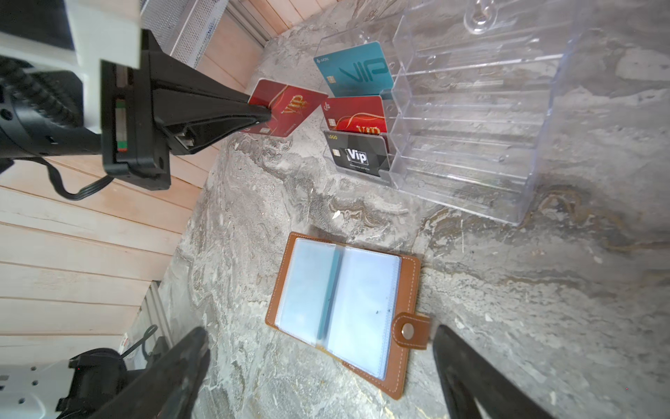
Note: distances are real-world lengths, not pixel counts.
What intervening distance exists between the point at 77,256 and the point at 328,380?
0.664m

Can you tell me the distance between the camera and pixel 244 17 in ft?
2.022

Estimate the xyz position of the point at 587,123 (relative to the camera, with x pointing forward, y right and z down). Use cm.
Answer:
(17.5, 17.5, -5.6)

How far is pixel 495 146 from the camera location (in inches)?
8.04

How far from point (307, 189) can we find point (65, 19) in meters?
0.272

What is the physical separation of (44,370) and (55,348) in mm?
395

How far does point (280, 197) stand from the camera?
37.2 cm

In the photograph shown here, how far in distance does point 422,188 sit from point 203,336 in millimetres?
207

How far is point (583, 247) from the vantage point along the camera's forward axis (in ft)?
0.516

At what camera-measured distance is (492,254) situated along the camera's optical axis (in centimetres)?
18.3

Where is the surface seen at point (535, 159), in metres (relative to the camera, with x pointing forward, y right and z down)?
(0.184, 0.148, -0.035)

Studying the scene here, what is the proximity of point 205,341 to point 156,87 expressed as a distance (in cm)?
14.7

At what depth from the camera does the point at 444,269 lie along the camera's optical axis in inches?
7.83

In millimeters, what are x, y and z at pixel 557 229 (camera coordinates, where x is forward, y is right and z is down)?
(167, 147, 12)

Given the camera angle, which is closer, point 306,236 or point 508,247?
point 508,247

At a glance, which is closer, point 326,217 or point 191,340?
point 191,340

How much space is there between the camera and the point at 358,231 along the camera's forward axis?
261mm

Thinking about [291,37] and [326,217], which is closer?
[326,217]

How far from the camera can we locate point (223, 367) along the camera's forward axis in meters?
0.328

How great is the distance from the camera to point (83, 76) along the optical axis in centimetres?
9.1

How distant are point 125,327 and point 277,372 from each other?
628 millimetres

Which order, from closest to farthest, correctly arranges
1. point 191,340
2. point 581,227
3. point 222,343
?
point 191,340
point 581,227
point 222,343

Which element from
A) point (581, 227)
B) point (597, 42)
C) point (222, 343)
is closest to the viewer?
point (581, 227)
